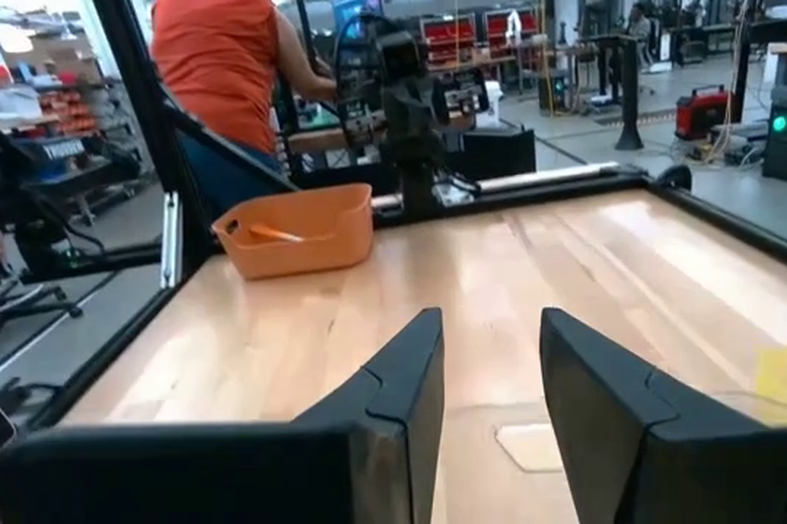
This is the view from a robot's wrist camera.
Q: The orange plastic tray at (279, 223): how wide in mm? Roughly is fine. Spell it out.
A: two hundred millimetres
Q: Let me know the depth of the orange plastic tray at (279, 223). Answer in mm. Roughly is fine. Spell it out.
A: seven hundred thirty-six millimetres
